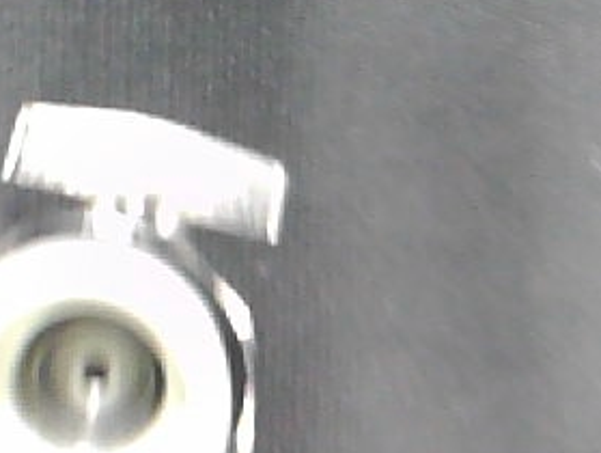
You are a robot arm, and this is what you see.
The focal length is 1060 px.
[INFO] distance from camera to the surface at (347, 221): 24 cm
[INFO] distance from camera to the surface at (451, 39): 24 cm
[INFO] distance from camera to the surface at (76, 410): 19 cm
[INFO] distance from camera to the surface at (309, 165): 24 cm
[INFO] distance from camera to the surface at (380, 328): 24 cm
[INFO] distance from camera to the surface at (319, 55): 24 cm
